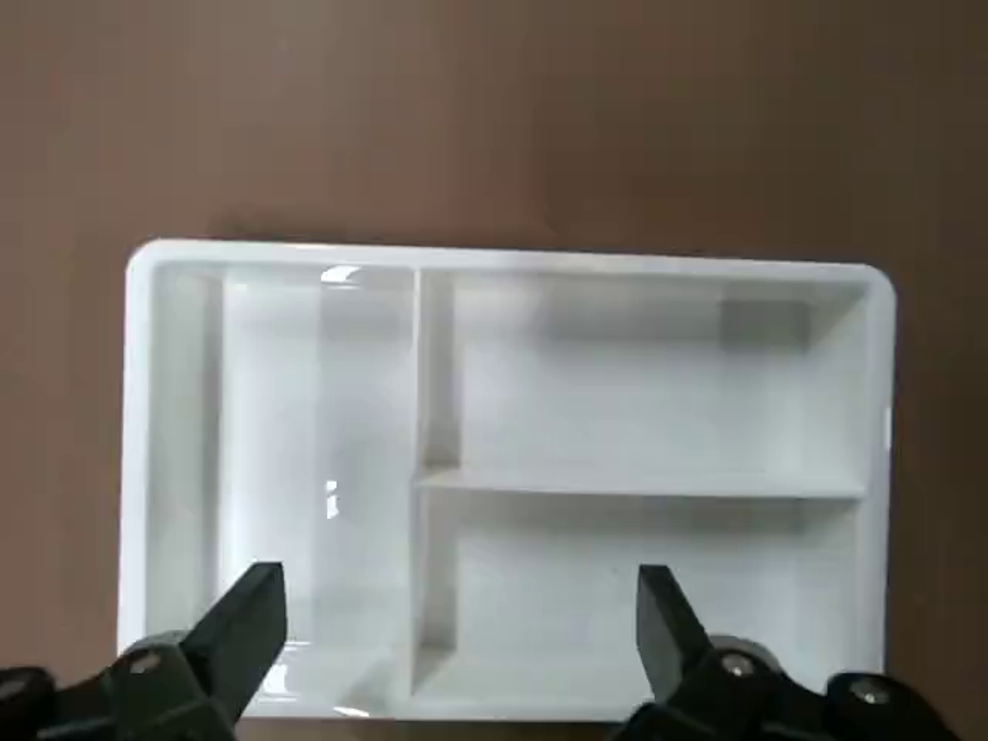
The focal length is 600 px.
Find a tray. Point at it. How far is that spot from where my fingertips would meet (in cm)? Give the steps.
Where the fingertips would meet: at (465, 573), depth ≈ 15.6 cm
Tray: at (649, 494), depth ≈ 21.0 cm
Forward = object depth − fingertip depth = 21.0 − 15.6 = 5.4 cm
Right of the fingertips ≈ 6.2 cm
Down from the fingertips ≈ -1.0 cm
Straight-line distance = √(forward² + right² + down²) = √(5.4² + 6.2² + (-1.0)²) = 8.3 cm
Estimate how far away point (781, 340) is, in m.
0.22
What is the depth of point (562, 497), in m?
0.22
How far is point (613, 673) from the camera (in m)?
0.20
